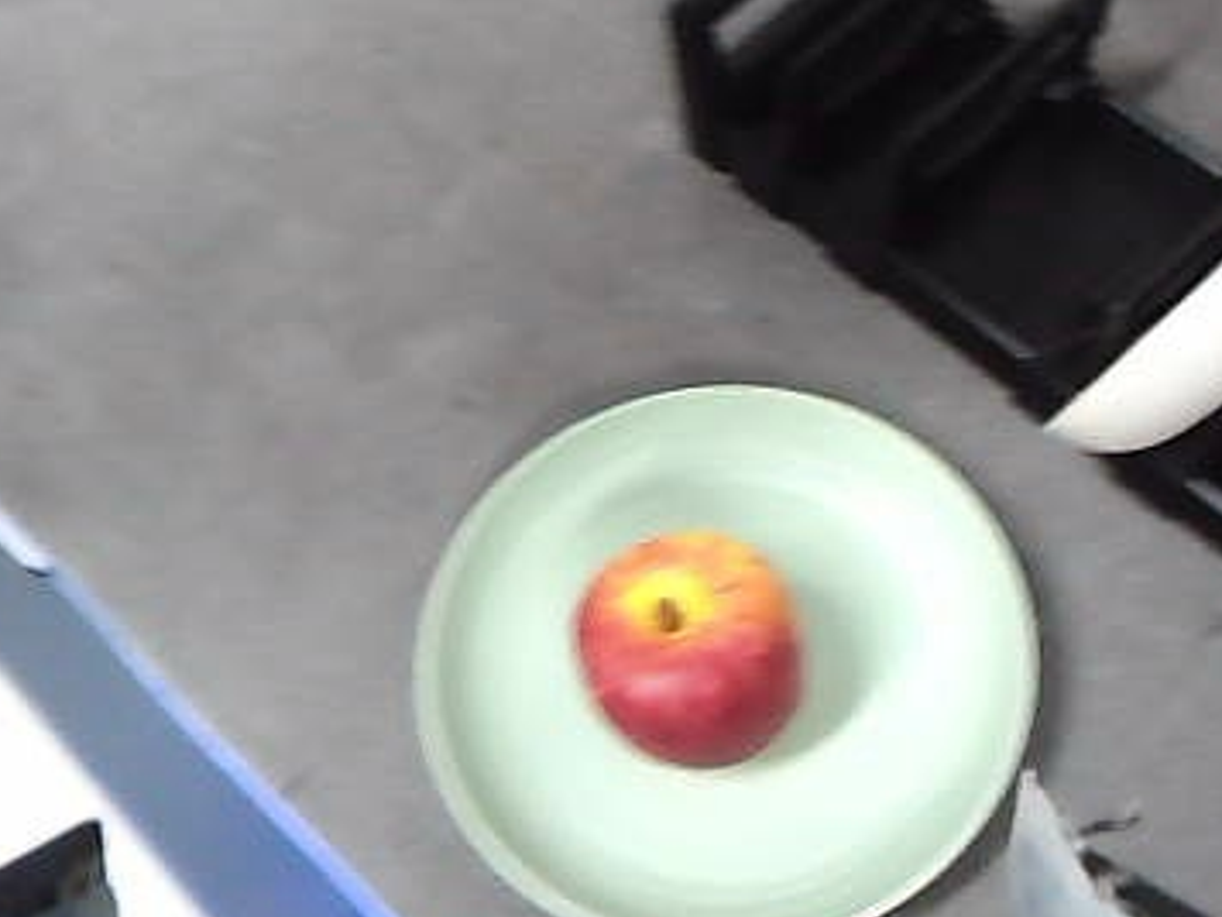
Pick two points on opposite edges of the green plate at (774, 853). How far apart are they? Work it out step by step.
Actual span ≈ 20.1 cm
Endpoints: (417, 671), (1034, 671)
Span in pixels = 1034 - 417 = 617 px
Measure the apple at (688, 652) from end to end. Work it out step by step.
Actual span ≈ 7.2 cm
Endpoints: (688, 530), (688, 764)
Span in pixels = 764 - 530 = 234 px
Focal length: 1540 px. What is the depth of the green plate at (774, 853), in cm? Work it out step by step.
Distance from the camera = focal length × actual span / span in pixels = 1540 × 20.1 / 617 = 50.2 cm
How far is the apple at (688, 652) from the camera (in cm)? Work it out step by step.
Distance from the camera = focal length × actual span / span in pixels = 1540 × 7.2 / 234 = 47.4 cm
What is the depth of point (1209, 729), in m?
0.49
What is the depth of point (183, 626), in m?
0.57
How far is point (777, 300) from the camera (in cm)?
58.5
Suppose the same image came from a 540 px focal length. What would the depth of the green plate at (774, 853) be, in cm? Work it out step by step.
Distance from the camera = focal length × actual span / span in pixels = 540 × 20.1 / 617 = 17.6 cm
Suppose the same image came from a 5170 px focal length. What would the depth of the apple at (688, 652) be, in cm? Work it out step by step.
Distance from the camera = focal length × actual span / span in pixels = 5170 × 7.2 / 234 = 159.1 cm
